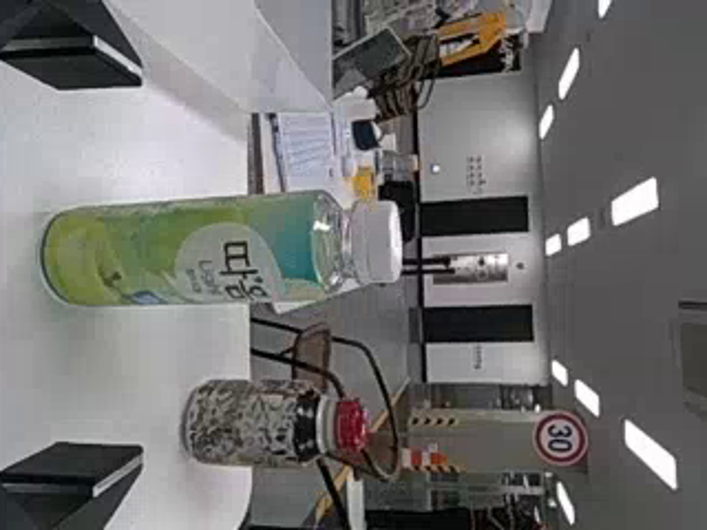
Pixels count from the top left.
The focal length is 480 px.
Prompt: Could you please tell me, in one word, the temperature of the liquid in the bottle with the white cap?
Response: Unknown

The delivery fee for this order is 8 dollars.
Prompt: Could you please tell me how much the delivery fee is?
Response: The delivery fee is 8 dollars.

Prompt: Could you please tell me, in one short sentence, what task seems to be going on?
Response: A gripper seems to be approaching items on a white table, perhaps to pick one up.

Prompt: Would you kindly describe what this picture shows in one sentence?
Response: The picture, turned on its side, shows two bottles on a white table between dark gripper fingers, with a large indoor workspace, a chair and a round sign reading 30 in the background.

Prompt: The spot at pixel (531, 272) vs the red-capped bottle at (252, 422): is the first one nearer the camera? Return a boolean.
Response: false

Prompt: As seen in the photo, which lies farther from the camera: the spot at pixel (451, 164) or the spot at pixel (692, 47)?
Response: the spot at pixel (451, 164)

